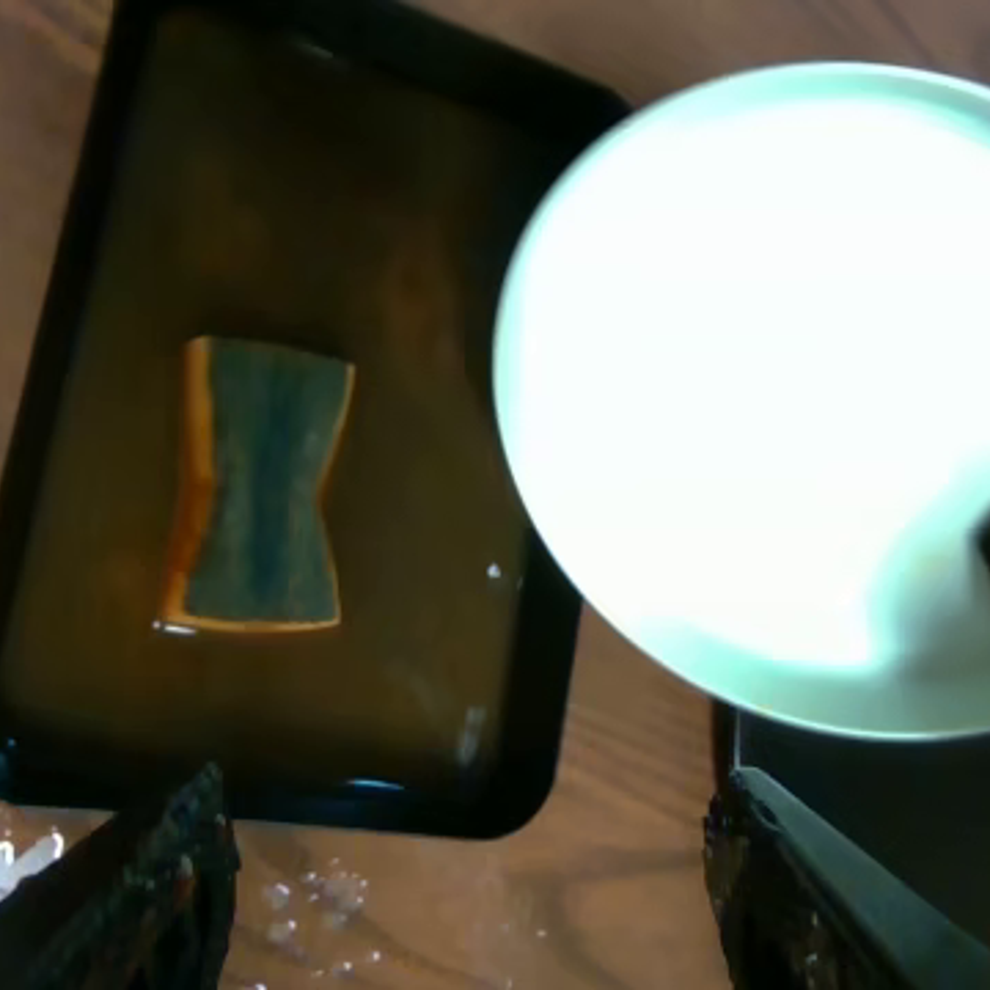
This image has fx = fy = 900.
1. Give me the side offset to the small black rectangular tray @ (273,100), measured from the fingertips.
left: 7.0 cm
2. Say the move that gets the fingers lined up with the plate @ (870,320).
right: 10.1 cm / up: 1.3 cm
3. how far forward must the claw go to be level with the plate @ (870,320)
15.1 cm
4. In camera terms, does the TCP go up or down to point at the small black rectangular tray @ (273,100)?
up
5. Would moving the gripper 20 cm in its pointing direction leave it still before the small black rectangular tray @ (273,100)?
yes
